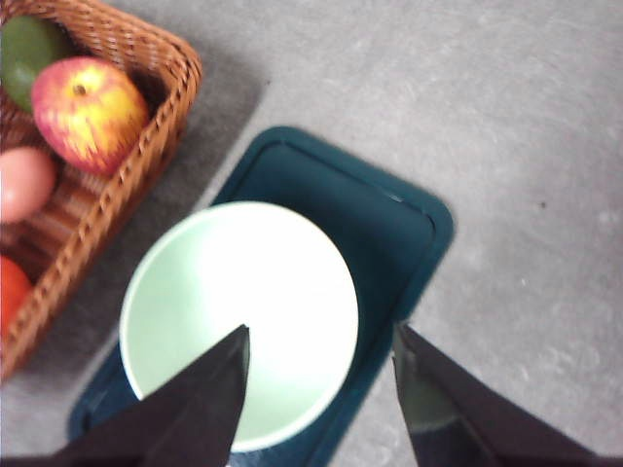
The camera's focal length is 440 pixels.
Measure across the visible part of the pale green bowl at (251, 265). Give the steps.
Physical size ≈ 13.3 cm
Edges: (140, 262), (345, 376)
Apparent size = √((345 - 140)² + (376 - 262)²) = 235 px
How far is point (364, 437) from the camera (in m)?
0.28
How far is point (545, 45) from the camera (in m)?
0.32
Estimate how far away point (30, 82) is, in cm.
29.8
